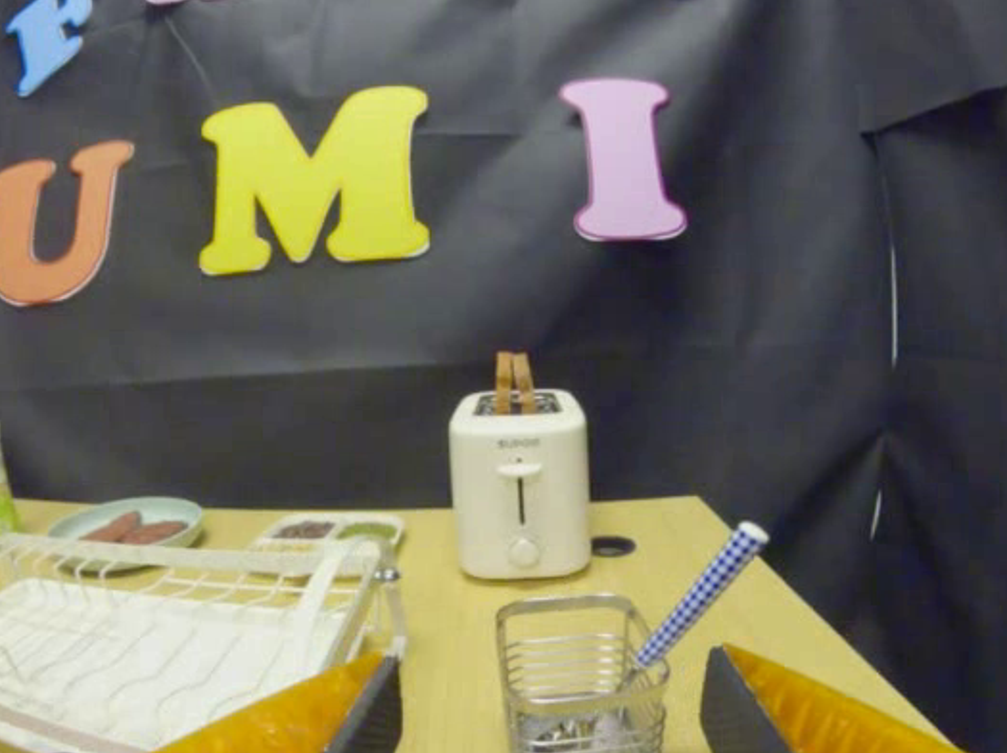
Measure the width of the white toaster from the image.
Answer: Approx. 0.118 metres.
How far does the basket lie from the point of view of this shot?
Answer: Approx. 0.234 metres.
